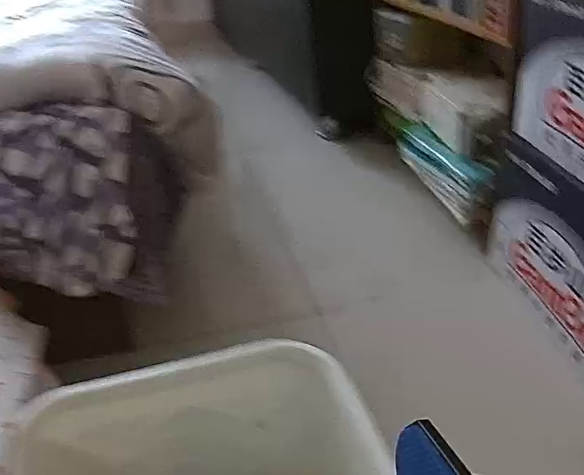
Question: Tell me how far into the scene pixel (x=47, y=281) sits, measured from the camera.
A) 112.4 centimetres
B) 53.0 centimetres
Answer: B) 53.0 centimetres

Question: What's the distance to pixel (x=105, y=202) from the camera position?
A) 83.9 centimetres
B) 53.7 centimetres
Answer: B) 53.7 centimetres

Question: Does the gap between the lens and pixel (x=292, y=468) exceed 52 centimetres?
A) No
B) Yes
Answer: A) No

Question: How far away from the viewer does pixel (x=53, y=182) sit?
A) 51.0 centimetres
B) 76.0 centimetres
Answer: A) 51.0 centimetres

